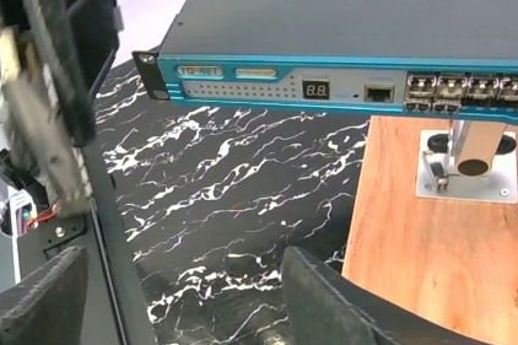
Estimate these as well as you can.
the wooden board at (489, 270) left-right offset from the gripper axis (cm; positive means right):
30
